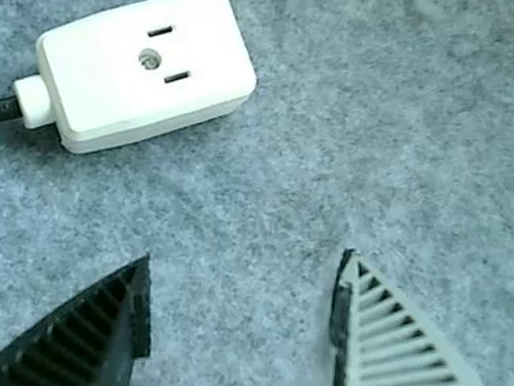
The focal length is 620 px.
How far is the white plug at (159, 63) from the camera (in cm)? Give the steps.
Real size ≈ 5.7 cm
Opposite edges: (21, 106), (242, 39)
Apparent size = √((242 - 21)² + (106 - 39)²) = 231 px
Depth = focal length · real size / apparent size = 620 · 5.7 / 231 = 15.3 cm
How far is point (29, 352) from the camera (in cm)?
10.0
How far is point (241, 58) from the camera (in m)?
0.156
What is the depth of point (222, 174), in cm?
16.9
